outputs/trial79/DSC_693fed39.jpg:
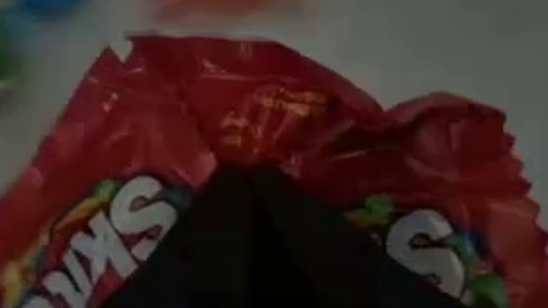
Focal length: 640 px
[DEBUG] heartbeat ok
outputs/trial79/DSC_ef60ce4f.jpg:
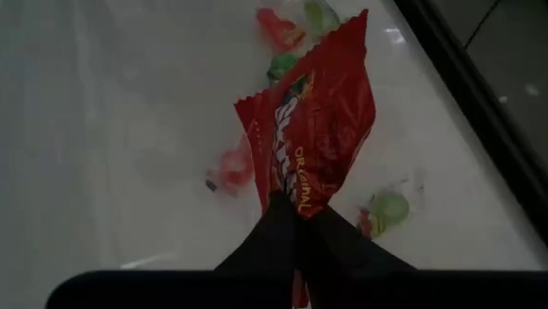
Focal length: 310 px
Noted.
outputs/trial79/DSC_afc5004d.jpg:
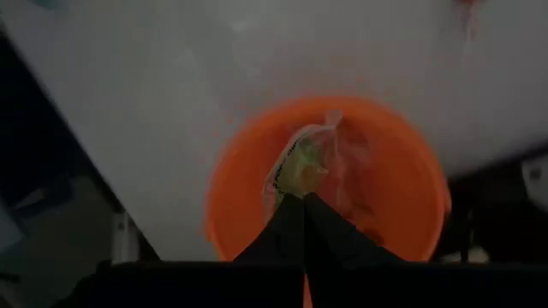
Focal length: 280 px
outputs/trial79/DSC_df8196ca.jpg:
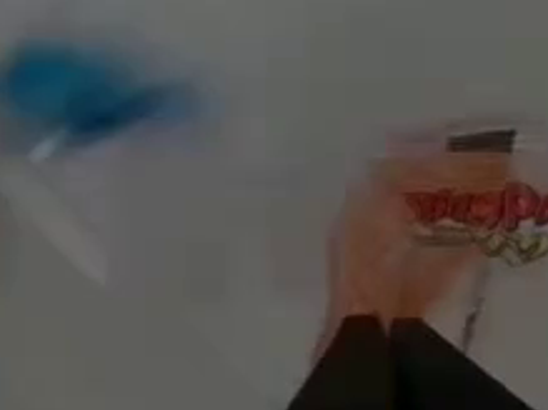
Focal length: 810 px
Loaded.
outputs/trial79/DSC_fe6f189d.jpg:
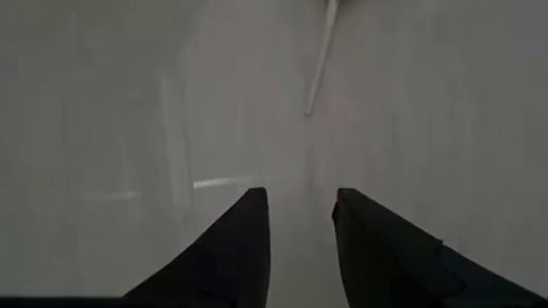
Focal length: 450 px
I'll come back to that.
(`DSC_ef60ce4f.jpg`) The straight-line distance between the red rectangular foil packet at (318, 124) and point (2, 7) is 311 millimetres.
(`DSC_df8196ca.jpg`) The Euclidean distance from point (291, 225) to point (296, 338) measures 24 millimetres.
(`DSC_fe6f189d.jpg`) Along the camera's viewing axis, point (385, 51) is 178 millimetres out.
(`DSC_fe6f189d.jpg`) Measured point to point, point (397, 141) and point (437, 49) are 41 millimetres apart.
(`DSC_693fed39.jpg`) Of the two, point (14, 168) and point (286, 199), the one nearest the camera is point (286, 199).
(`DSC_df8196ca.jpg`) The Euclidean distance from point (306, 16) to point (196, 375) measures 77 millimetres.
